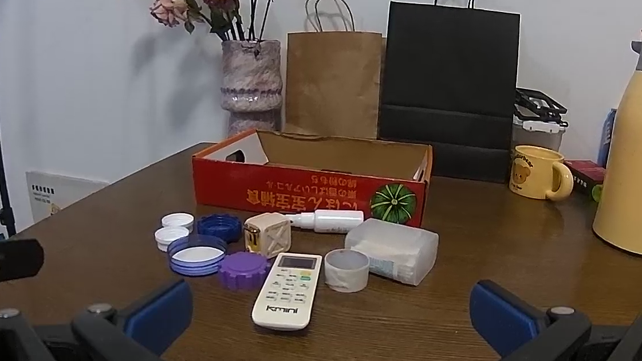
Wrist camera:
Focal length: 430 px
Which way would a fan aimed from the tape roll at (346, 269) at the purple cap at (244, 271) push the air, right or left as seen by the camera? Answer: left
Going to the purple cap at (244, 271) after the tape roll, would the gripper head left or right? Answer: left
